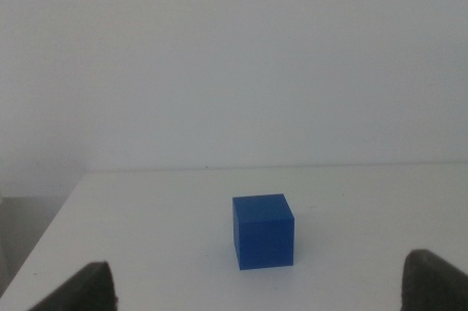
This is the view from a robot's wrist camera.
- the blue cube seen at [263, 231] offset from the fingertips along pointing direction: 29.0 cm
- L/R of the blue cube seen at [263, 231] w.r.t. gripper: right
